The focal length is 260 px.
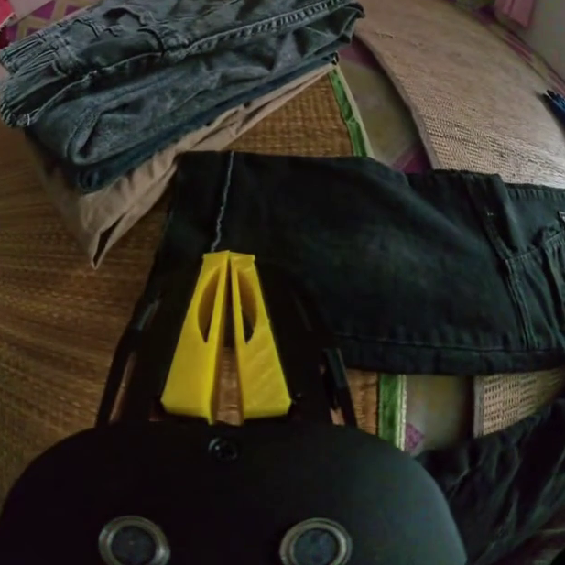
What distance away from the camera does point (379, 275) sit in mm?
230

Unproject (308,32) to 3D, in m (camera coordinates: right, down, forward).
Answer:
(0.050, -0.314, 0.237)

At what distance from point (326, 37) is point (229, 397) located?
42.9cm

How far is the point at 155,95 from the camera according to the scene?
0.17 meters

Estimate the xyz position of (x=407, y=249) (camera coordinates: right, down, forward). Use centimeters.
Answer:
(12.2, -2.9, 24.1)

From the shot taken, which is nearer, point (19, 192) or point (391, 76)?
point (19, 192)

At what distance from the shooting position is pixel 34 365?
0.19 m

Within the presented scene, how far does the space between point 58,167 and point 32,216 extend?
111mm

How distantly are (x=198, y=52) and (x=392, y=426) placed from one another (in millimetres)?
373

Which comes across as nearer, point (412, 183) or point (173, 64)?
point (173, 64)

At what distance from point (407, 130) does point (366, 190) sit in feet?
0.61

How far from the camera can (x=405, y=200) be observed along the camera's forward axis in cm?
25.8

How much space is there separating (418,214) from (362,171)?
0.250 feet

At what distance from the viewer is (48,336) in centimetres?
19.9

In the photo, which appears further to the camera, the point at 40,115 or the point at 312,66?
the point at 312,66

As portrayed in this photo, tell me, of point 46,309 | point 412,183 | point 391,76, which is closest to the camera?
point 46,309

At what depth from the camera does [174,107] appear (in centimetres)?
18.9

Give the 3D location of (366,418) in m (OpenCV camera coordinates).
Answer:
(0.073, 0.114, 0.201)

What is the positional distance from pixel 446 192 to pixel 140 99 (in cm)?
34.4

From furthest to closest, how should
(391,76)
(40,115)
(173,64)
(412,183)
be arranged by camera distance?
(391,76)
(412,183)
(173,64)
(40,115)

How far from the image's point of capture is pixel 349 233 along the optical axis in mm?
238

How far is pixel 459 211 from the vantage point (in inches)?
10.65

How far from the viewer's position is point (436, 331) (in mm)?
221
